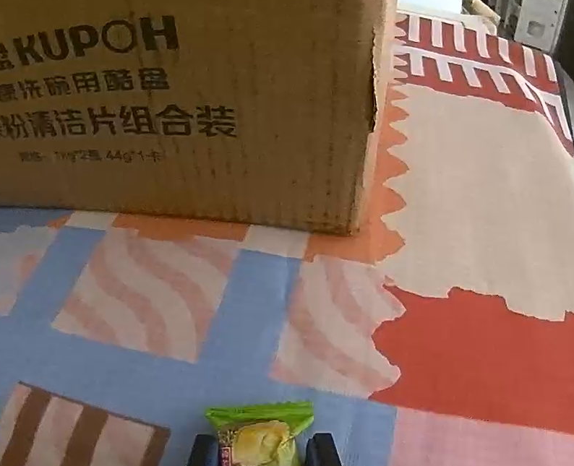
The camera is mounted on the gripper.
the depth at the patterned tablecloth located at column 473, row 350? Looks like 0.144 m.
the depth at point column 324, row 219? Looks like 0.177 m.
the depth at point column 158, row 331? Looks like 0.150 m.
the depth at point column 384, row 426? Looks like 0.125 m.
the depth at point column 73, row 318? Looks like 0.154 m.
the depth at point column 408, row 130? Looks like 0.250 m.
